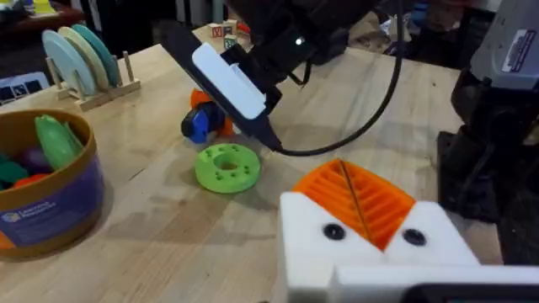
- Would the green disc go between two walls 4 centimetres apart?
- no
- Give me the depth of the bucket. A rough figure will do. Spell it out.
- twenty-seven centimetres
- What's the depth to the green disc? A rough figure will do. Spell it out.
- forty-three centimetres
